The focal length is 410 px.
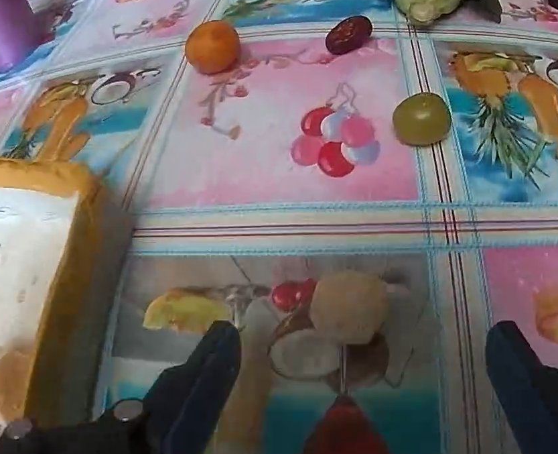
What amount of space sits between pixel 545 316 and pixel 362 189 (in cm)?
9.0

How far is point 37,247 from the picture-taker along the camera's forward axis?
0.179 m

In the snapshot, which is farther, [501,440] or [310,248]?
[310,248]

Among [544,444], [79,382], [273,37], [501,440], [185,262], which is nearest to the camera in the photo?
[544,444]

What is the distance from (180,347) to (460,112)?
16.6 cm

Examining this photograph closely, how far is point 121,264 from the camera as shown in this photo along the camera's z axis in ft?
0.538

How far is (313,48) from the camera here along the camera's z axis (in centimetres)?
23.0

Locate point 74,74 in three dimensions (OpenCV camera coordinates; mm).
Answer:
(-159, -110, 267)

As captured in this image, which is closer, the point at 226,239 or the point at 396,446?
the point at 396,446

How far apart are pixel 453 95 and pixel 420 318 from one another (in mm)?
122

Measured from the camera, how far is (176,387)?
0.086 meters

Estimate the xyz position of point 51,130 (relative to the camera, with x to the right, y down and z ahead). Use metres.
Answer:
(-0.151, -0.060, 0.235)

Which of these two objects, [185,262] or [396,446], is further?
[185,262]

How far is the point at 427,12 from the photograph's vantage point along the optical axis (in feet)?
0.686

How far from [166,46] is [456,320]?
24.7 centimetres

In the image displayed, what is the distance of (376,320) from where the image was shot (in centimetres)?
12.1

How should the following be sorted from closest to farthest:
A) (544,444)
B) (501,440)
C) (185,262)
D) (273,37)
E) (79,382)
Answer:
(544,444), (501,440), (79,382), (185,262), (273,37)

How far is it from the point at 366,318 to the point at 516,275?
6.4 centimetres

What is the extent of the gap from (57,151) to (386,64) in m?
0.200

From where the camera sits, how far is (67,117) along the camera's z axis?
9.40 inches

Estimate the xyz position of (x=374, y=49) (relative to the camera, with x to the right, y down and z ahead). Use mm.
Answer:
(53, -104, 221)

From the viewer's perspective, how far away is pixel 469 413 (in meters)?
0.115

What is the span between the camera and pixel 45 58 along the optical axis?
0.988 ft
